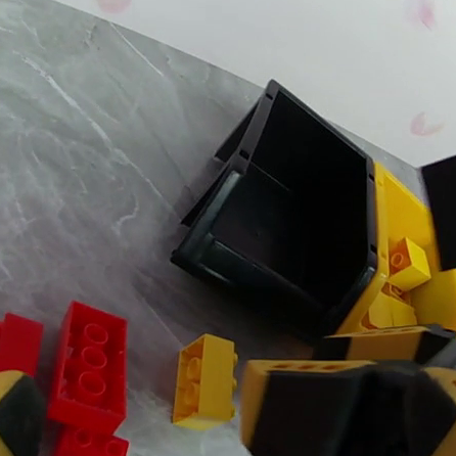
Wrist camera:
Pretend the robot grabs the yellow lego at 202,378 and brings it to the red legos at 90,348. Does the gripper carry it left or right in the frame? left
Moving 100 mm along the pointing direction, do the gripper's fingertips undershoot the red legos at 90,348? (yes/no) no
